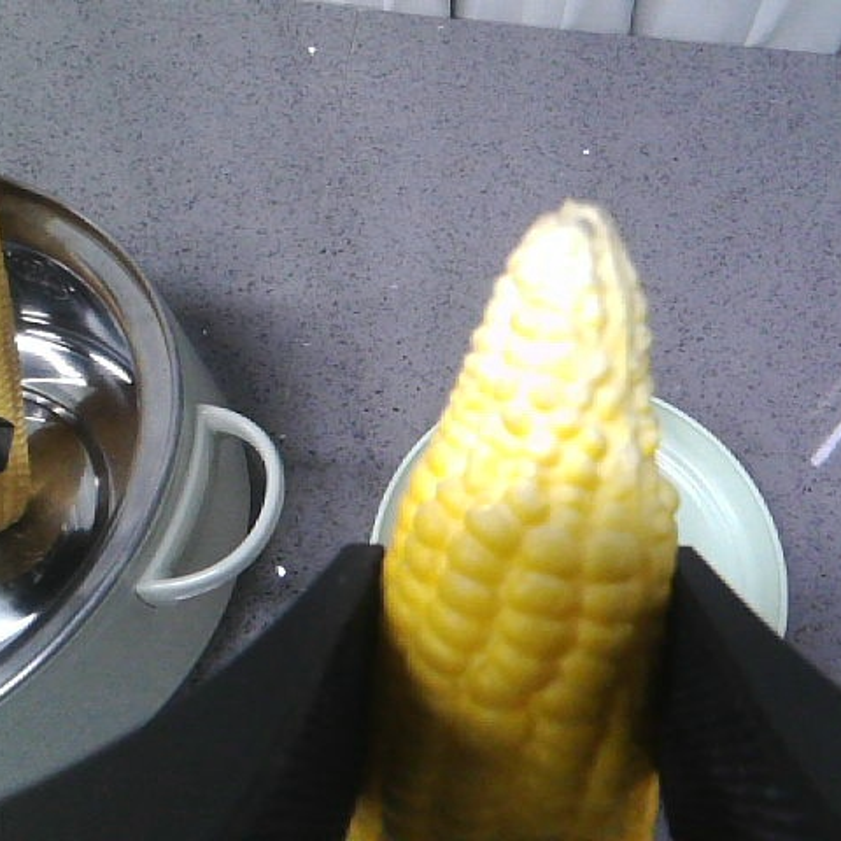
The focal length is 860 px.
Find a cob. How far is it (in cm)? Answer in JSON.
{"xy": [528, 570], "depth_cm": 9.5}
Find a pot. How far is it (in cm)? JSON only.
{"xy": [91, 603], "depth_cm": 27.8}
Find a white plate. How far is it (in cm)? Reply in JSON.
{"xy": [726, 524], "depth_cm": 41.2}
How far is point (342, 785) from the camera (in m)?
0.09
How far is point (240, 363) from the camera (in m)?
0.45
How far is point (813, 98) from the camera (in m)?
0.56
